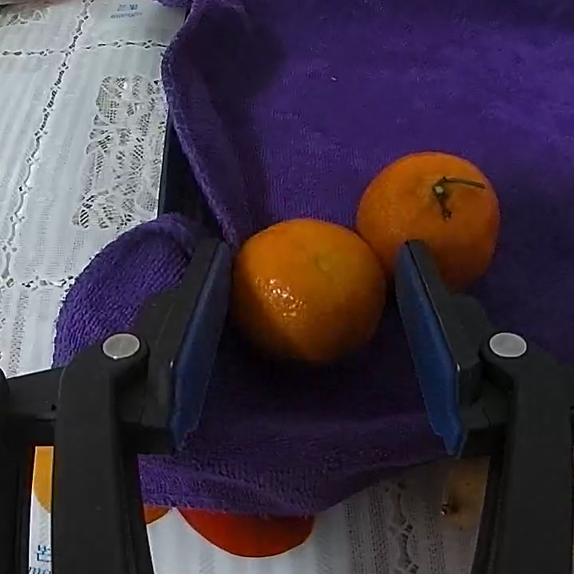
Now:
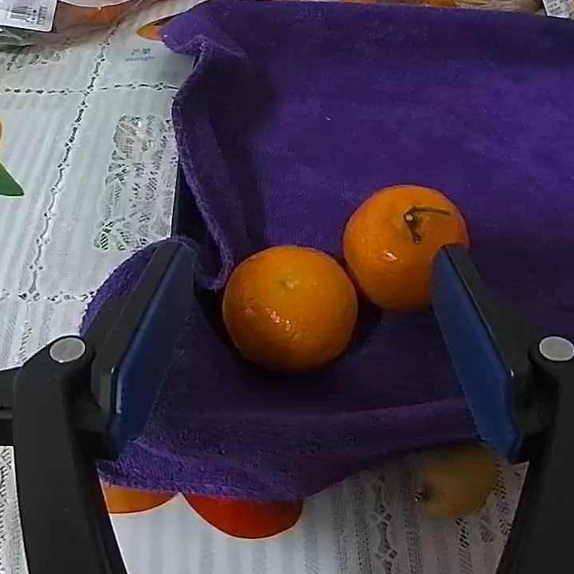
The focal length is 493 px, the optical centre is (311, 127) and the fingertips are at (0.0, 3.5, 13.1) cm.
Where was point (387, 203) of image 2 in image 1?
[410, 173]
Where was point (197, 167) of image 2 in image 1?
[193, 133]
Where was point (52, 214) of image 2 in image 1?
[27, 188]
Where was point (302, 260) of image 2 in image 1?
[327, 237]
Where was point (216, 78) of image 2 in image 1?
[211, 33]
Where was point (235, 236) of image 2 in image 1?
[236, 210]
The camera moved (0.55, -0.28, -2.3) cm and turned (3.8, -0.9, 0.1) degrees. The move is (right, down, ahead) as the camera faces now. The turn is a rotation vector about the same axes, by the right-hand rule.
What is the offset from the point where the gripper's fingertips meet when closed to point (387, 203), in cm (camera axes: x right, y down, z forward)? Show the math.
Match in image 1: (410, 173)
Lens distortion: small
Without the rotation = (410, 173) rotated by (-3.8, 0.9, -0.1) degrees = (419, 206)
Disparity in x = 419 - 387 = 32 px
Pixels from centre = 419 - 311 = 108 px
Depth = (focal length * move right - pixels from centre * move ahead) / disparity = (493 * 0.55 - 108 * (-2.3)) / 32 = (271.15 - (-248.4)) / 32 = 519.55 / 32 = 16.2 cm
Right of the camera = (x - centre x) * depth / focal length = (387 - 311) * 16.2 / 493 = 2.5 cm
Down from the camera = (y - centre y) * depth / focal length = (203 - 127) * 16.2 / 493 = 2.5 cm
From the fingertips = (right, down, depth) - fingertips = (2.5, 2.5, 16.2) - (0.0, 3.5, 13.1) = (2.5, -1.0, 3.1) cm
Between the fingers? no
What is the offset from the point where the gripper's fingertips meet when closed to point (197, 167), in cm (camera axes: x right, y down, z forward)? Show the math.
Match in image 1: (193, 133)
Lens distortion: small
Without the rotation = (193, 133) rotated by (-3.8, 0.9, -0.1) degrees = (201, 166)
Disparity in x = 201 - 197 = 4 px, too small to triangulate
Estimated depth ~ 16.6 cm
Right of the camera = (x - centre x) * depth / focal length = (197 - 311) * 16.6 / 493 = -3.8 cm
Down from the camera = (y - centre y) * depth / focal length = (167 - 127) * 16.6 / 493 = 1.3 cm
From the fingertips = (right, down, depth) - fingertips = (-3.8, 1.3, 16.6) - (0.0, 3.5, 13.1) = (-3.8, -2.2, 3.5) cm
Between the fingers? no
